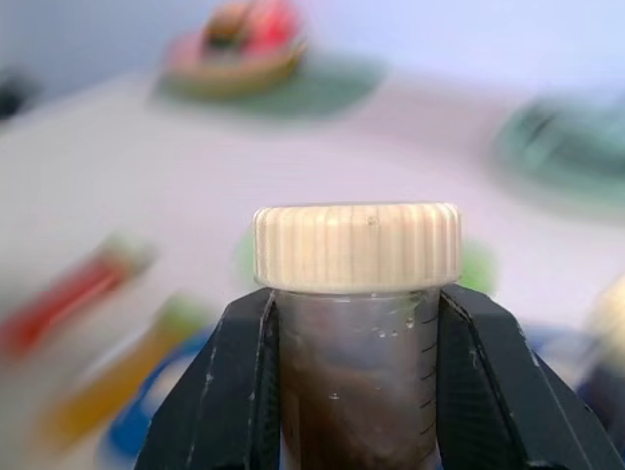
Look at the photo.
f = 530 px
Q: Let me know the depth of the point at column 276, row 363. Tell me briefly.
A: 8.4 centimetres.
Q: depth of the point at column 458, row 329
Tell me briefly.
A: Around 8.0 centimetres.
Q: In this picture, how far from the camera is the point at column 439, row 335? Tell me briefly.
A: It's 8.8 centimetres away.
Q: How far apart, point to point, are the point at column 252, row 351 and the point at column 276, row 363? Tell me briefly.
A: Just about 1.2 centimetres.
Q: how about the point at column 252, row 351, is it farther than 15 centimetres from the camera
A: Nope.
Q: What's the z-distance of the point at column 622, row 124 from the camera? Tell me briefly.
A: That's 41.2 centimetres.
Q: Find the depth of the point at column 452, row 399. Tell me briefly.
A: Somewhere near 8.0 centimetres.
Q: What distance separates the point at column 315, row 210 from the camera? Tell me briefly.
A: I'd say 8.2 centimetres.
